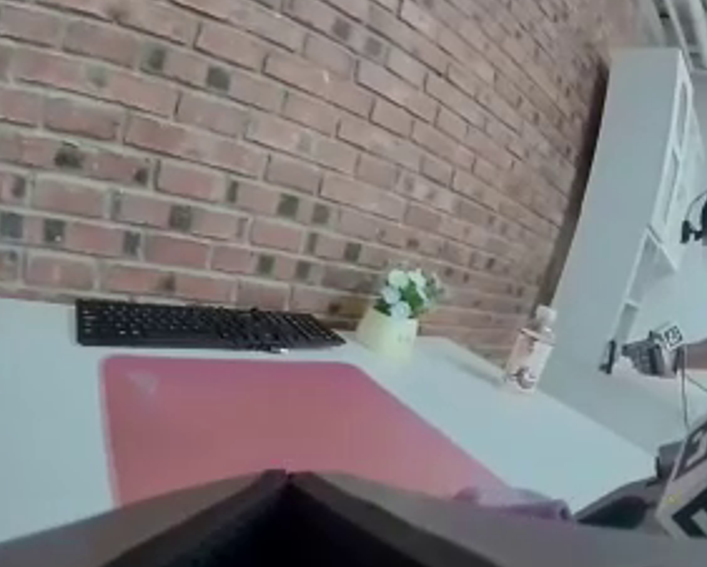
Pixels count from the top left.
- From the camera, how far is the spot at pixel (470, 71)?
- 34 inches.
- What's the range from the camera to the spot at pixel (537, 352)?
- 29 inches.
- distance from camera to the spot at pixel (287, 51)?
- 23 inches.
